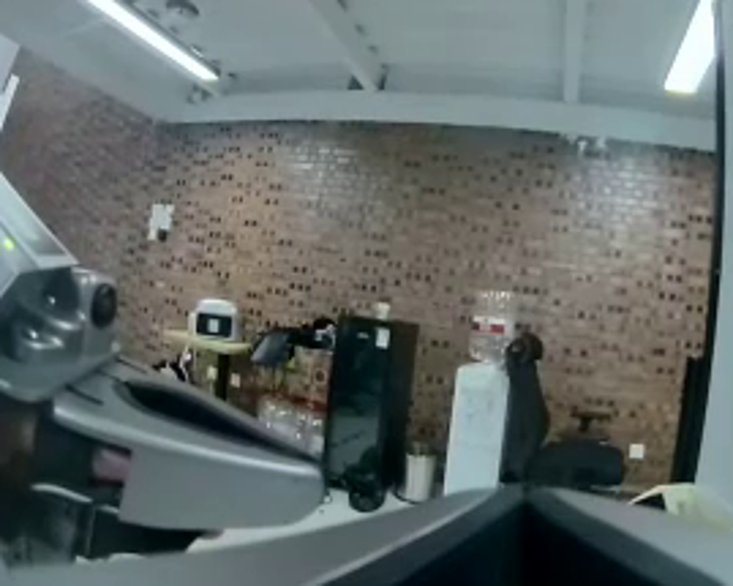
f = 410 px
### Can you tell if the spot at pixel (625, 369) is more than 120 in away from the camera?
no

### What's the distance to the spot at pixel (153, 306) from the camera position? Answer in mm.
3862 mm

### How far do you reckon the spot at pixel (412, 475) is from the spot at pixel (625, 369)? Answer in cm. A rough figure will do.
146 cm

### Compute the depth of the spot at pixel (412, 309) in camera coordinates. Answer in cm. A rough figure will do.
280 cm

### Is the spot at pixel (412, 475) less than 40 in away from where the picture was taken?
no

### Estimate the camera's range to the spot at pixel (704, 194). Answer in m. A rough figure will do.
2.01 m

